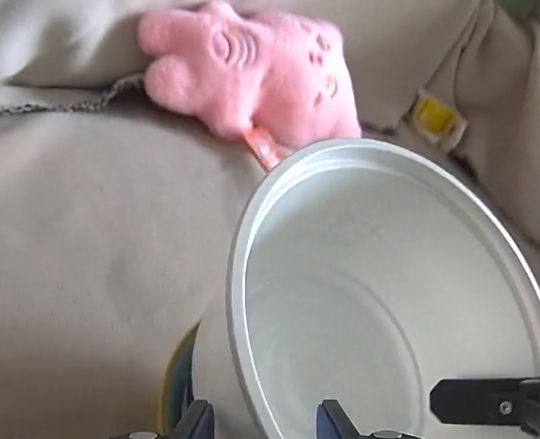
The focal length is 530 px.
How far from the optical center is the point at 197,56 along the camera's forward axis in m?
0.439

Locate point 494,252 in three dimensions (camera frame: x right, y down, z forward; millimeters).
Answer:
(86, 11, 189)

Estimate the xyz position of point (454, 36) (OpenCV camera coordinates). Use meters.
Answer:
(0.275, -0.280, 0.726)

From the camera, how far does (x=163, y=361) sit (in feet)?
0.930

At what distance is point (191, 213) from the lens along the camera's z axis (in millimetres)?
383

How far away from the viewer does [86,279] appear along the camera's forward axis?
301 mm

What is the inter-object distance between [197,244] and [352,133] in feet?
0.831

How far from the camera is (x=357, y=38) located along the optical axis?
629 millimetres

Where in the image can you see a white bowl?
(375, 314)

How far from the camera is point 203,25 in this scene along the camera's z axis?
1.457ft

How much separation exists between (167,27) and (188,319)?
26.6 centimetres

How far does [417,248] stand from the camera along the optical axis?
194 mm

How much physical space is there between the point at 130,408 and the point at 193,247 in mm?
132

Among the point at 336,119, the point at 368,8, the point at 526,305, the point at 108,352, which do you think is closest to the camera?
the point at 526,305

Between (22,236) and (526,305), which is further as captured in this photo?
(22,236)

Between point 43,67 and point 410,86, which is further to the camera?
point 410,86

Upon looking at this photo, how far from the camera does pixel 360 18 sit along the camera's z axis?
2.015 feet

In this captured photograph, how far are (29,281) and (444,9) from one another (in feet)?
2.167
